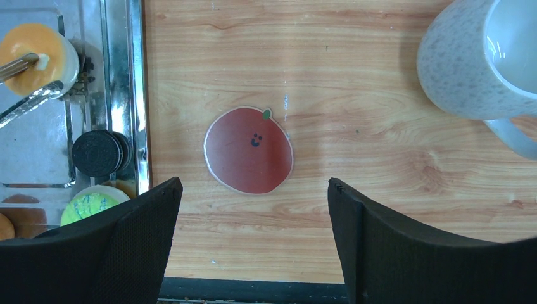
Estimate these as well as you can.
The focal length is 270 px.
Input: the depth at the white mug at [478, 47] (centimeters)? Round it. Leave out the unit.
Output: 16
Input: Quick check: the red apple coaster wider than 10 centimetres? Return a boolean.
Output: False
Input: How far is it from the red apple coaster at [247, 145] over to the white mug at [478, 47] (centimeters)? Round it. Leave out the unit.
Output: 19
